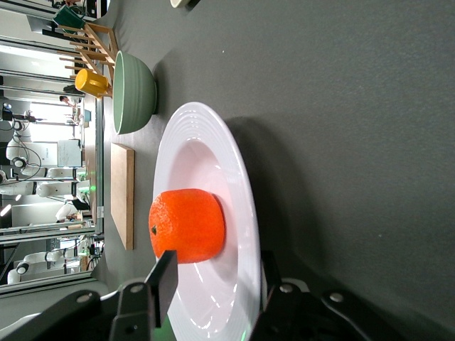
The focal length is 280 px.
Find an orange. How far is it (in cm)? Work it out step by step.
Pixel: (185, 217)
Opposite edges: (149, 228), (224, 223)
Apparent size = √((224 - 149)² + (228 - 223)²) = 75 px
True size ≈ 6.1 cm
Distance = focal length · true size / apparent size = 280 · 6.1 / 75 = 22.8 cm
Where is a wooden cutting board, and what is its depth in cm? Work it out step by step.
Pixel: (122, 155)
Opposite edges: (122, 145), (122, 242)
Apparent size = 242 - 145 = 97 px
True size ≈ 23.9 cm
Distance = focal length · true size / apparent size = 280 · 23.9 / 97 = 69.0 cm
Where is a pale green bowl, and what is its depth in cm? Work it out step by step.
Pixel: (135, 85)
Opposite edges: (135, 57), (135, 131)
Apparent size = 131 - 57 = 74 px
True size ≈ 11.3 cm
Distance = focal length · true size / apparent size = 280 · 11.3 / 74 = 42.8 cm
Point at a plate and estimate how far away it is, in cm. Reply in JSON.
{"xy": [215, 302], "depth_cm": 22.7}
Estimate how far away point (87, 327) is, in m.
0.103
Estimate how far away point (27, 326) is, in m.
0.096
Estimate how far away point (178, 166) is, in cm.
28.7
